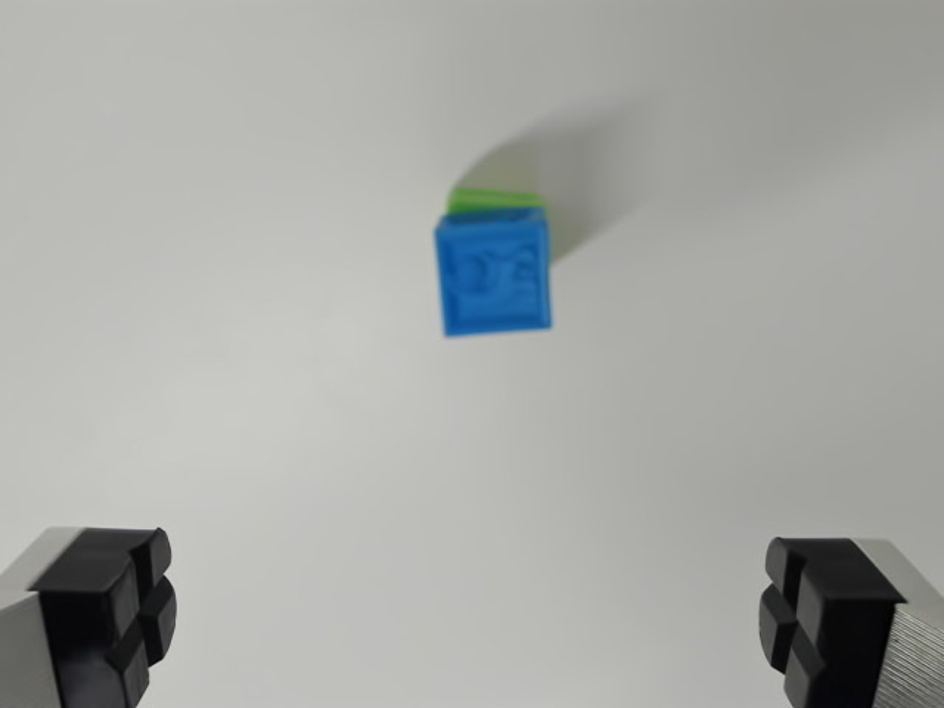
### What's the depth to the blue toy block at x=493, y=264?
The estimated depth of the blue toy block at x=493, y=264 from the camera is 35.9 cm.

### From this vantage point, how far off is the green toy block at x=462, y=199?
The green toy block at x=462, y=199 has a depth from the camera of 40.4 cm.

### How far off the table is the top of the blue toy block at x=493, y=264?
Measured up from the table, the highest point of the blue toy block at x=493, y=264 is at 10.4 cm.

